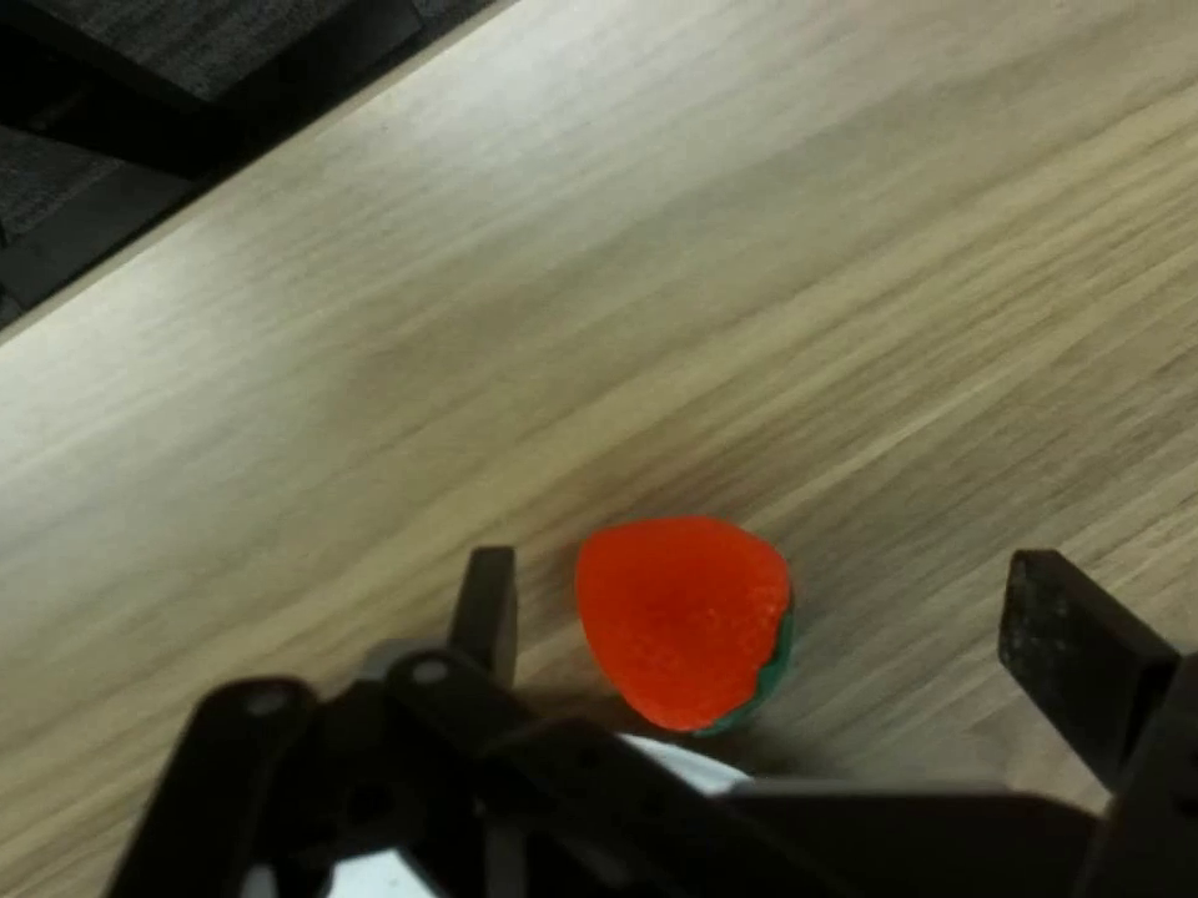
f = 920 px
Operator: The strawberry at (680,619) — how wide is it in reality?
A. 1 centimeter
B. 4 centimeters
C. 2 centimeters
Robot: B. 4 centimeters
